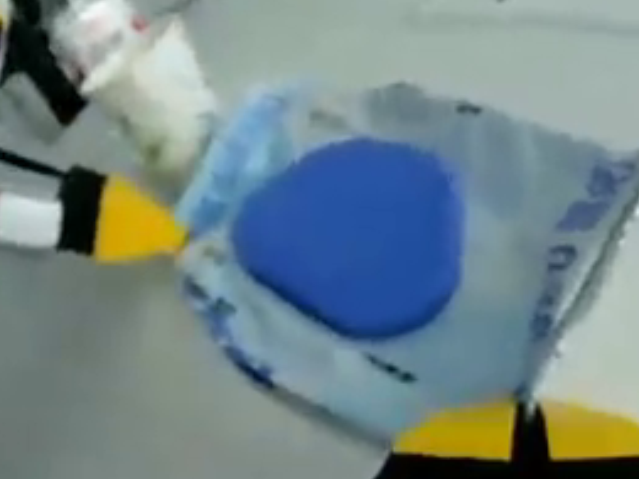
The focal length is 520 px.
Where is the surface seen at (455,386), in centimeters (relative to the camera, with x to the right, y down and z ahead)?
(3.5, 4.1, 13.7)

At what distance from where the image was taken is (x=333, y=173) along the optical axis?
204mm

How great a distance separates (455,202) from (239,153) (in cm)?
12.8

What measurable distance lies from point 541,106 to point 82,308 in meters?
0.27

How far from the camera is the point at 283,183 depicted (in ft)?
0.70

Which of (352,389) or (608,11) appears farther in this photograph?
(608,11)

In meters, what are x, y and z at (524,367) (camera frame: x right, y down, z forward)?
(0.051, 0.035, 0.127)

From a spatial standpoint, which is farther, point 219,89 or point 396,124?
point 219,89

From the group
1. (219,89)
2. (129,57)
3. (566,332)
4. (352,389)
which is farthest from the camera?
(219,89)

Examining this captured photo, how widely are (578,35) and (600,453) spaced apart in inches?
7.99

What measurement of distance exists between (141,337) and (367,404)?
0.424 feet

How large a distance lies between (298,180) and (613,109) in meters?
0.13

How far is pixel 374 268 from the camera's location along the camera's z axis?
16.7 cm

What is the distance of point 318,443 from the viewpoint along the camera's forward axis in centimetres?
15.0

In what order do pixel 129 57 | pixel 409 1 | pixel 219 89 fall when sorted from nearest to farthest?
pixel 129 57 < pixel 409 1 < pixel 219 89

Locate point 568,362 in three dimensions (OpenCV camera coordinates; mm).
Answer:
(62, 34, 122)

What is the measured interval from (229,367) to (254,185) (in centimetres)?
9.1

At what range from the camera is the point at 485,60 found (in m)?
0.23

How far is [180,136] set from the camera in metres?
0.26

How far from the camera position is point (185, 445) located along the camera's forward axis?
0.582ft

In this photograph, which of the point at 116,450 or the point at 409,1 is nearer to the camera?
the point at 116,450

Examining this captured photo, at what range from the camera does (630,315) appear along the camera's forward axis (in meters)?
0.12

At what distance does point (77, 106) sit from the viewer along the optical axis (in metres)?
1.70
